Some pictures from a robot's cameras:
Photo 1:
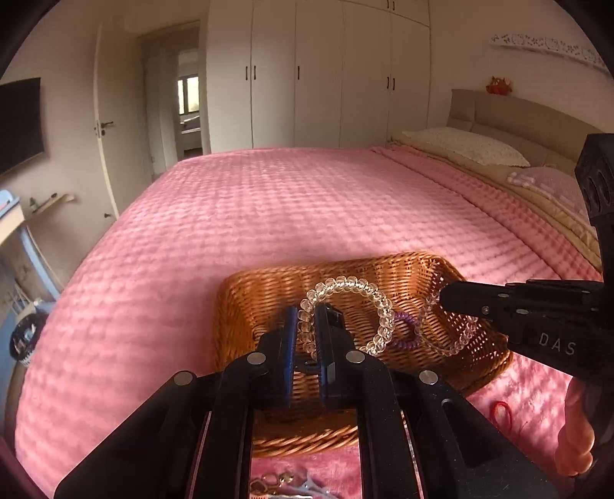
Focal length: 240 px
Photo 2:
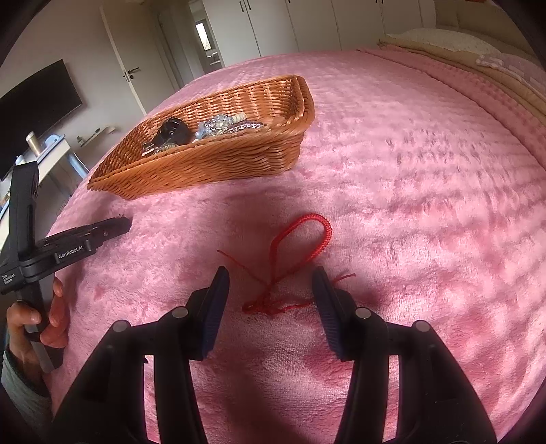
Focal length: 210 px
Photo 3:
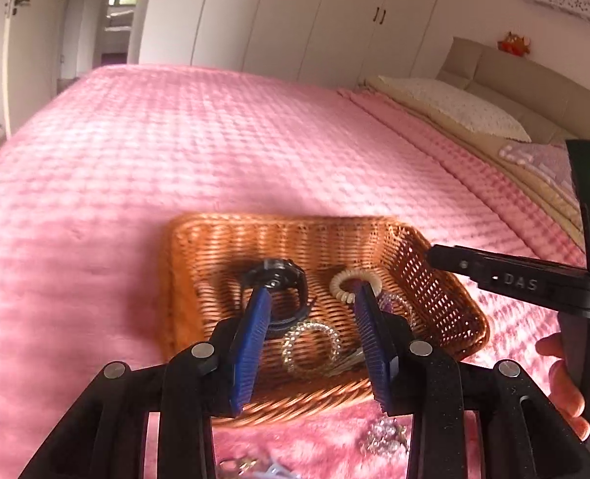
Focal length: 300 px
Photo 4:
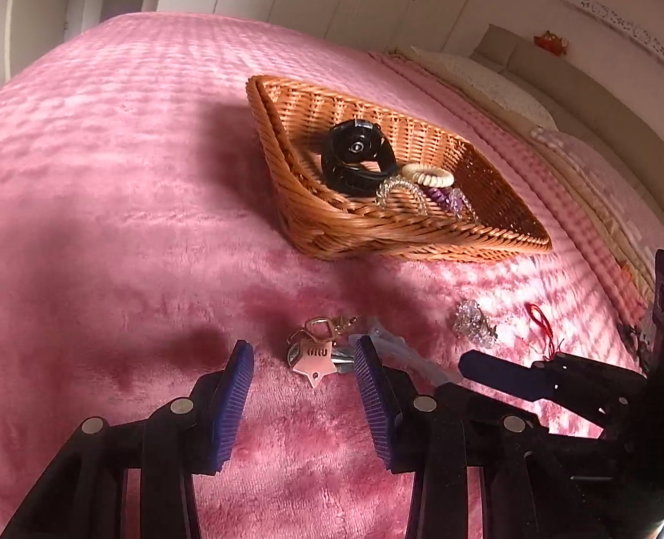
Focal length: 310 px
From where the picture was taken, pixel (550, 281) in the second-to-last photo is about 0.4 feet away.
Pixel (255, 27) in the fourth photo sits 2.7 feet from the camera.
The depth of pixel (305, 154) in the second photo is 0.7 feet.
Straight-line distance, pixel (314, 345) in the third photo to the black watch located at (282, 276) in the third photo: 0.2 feet.
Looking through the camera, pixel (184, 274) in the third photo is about 0.8 feet away.
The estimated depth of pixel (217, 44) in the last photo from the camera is 1.6 feet.
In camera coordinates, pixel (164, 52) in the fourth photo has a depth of 1.2 feet.
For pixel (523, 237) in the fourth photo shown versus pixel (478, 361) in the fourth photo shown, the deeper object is pixel (523, 237) in the fourth photo shown.
